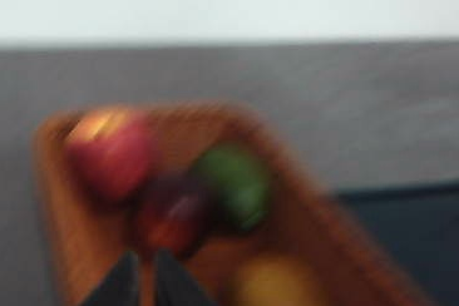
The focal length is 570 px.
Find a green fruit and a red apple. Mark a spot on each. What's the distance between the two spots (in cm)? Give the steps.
Green fruit: pixel (233, 173), depth: about 43.1 cm
Red apple: pixel (178, 205), depth: about 39.0 cm
Difference in the image plane: about 4.8 cm
Depth difference = 43.1 - 39.0 = 4.1 cm
Distance = sqrt(difference in the image plane^2 + depth difference^2) = sqrt(4.8^2 + 4.1^2) = 6.3 cm
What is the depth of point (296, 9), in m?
0.823
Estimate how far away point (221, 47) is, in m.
0.809
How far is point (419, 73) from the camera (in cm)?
79.0
